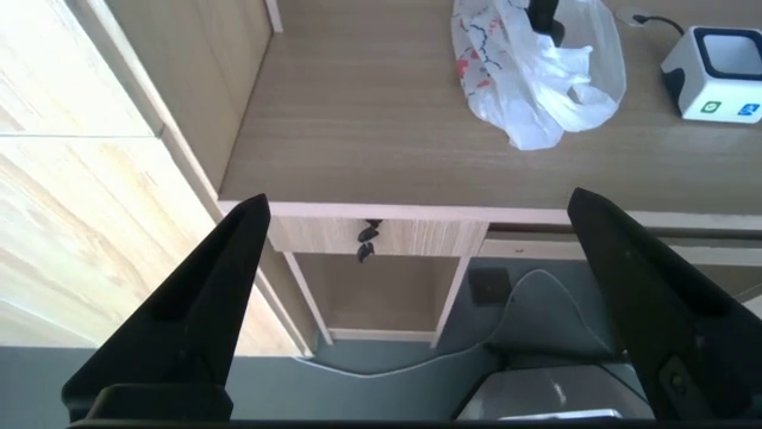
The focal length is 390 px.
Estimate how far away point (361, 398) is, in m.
0.964
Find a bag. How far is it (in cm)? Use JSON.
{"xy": [543, 89], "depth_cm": 40.3}
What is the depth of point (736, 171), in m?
0.460
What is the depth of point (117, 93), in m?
0.291
